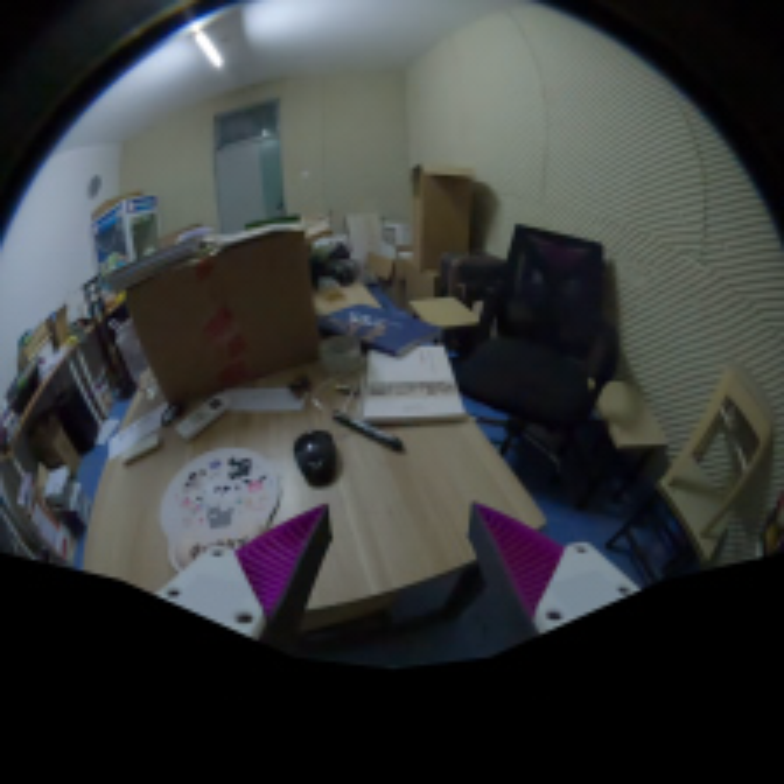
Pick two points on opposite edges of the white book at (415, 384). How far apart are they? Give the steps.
Real span ≈ 17.2 cm
Edge pixels: (367, 388), (454, 382)
Span in the image = sqrt((454 - 367)^2 + (388 - 382)^2) = 87 px
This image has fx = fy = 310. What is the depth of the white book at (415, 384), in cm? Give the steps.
Distance from the camera = focal length * real span / span in the image = 310 * 17.2 / 87 = 61.3 cm
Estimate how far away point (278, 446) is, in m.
0.501
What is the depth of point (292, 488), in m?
0.428
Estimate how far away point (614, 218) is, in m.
0.927
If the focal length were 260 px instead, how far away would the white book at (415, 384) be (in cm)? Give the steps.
Distance from the camera = focal length * real span / span in the image = 260 * 17.2 / 87 = 51.4 cm
